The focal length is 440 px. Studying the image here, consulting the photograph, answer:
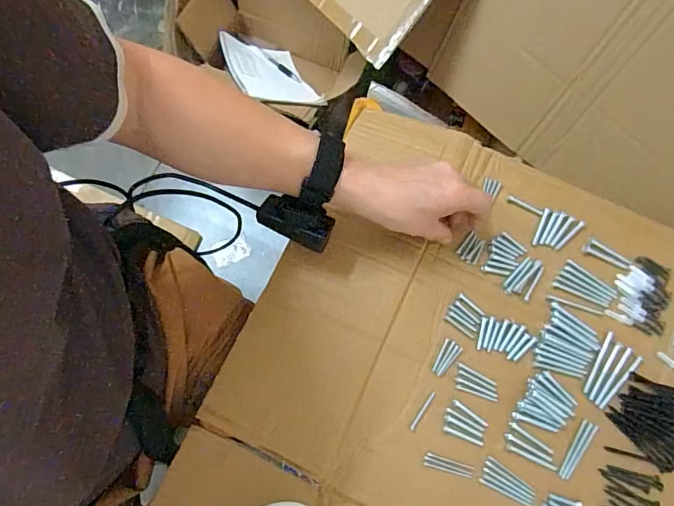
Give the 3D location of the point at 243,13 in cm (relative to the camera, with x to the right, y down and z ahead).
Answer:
(-17.4, -44.5, 86.5)

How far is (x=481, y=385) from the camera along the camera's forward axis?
1.388 feet

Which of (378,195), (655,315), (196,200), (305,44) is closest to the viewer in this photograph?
(378,195)

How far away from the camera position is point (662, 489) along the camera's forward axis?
395 millimetres

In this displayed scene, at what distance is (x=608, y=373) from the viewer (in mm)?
427

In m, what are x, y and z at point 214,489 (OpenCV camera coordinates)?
(-0.115, 0.223, 0.408)

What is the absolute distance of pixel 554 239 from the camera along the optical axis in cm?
46.6

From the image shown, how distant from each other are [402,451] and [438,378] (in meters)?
0.08

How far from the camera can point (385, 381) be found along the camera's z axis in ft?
1.40

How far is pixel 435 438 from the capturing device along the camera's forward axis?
409 mm

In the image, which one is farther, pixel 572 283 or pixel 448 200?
pixel 572 283

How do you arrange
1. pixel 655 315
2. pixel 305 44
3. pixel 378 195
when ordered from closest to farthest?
pixel 378 195 → pixel 655 315 → pixel 305 44

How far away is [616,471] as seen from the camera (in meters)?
0.40

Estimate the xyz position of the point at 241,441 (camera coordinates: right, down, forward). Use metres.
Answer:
(-0.091, 0.181, 0.417)

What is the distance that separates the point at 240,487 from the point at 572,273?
1.291 feet

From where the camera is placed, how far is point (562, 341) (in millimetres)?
435

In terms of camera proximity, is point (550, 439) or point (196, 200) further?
point (196, 200)

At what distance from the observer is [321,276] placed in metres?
0.46

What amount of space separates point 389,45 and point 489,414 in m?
0.51

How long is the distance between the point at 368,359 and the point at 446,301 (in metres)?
0.10

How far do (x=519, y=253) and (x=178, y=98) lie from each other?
351 mm

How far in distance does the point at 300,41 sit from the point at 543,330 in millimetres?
709

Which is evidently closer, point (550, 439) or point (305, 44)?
point (550, 439)
